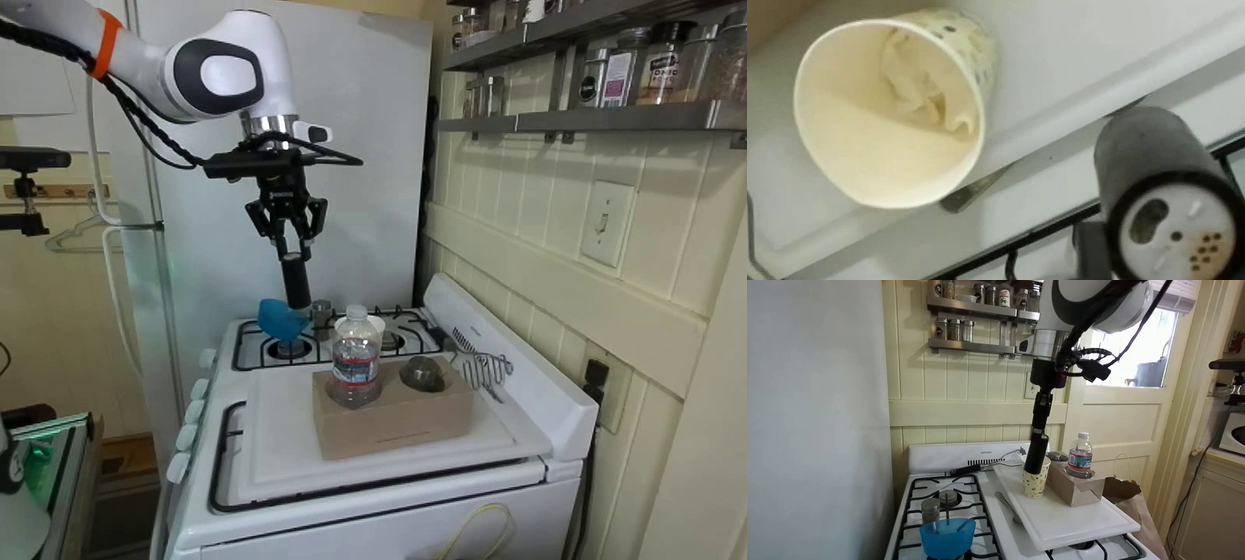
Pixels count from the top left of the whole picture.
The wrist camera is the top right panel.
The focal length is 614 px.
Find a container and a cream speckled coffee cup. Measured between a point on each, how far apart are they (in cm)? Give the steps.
Container: pixel (1153, 138), depth ≈ 17.8 cm
Cream speckled coffee cup: pixel (861, 156), depth ≈ 30.4 cm
Difference in the image plane ≈ 12.5 cm
Depth difference = 30.4 − 17.8 = 12.6 cm
Total distance = √(difference in the image plane² + depth difference²) = √(12.5² + 12.6²) = 17.7 cm
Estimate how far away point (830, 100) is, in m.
0.287
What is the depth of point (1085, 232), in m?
0.157
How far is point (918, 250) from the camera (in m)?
0.476
